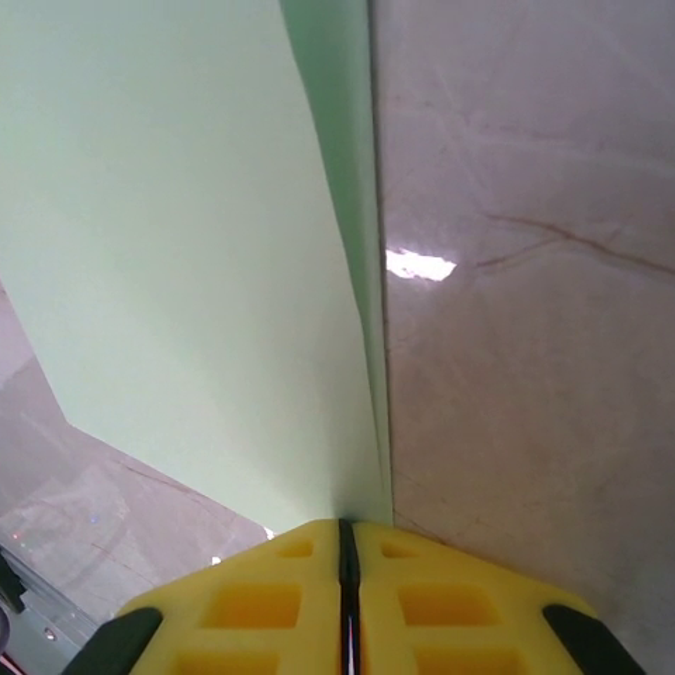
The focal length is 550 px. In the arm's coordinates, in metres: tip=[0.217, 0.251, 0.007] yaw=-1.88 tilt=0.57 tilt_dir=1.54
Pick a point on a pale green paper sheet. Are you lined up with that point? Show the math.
Pale green paper sheet: at (127, 141)
Going straight down, the gripper lands at: (357, 540)
Error right in the image ≈ -0.032 m
Error up in the image ≈ 0.063 m
Image right, in the arm's axes = (cos(yaw), sin(yaw)) = (cos(-1.88), sin(-1.88)) = (-0.304, -0.953)
Image up, in the arm's axes = (-sin(yaw), cos(yaw)) = (0.953, -0.304)
Move = error right * image right + error up * image up = -0.032 * (-0.304, -0.953) + 0.063 * (0.953, -0.304) = (0.070, 0.011) m
Goal = tip + move = (0.217, 0.251) + (0.070, 0.011) = (0.287, 0.262) m
Distance to move = sqrt(0.070^2 + 0.011^2) = 0.071 m
Lined up (within 0.02 m)? 0.071 >= 0.02, so no
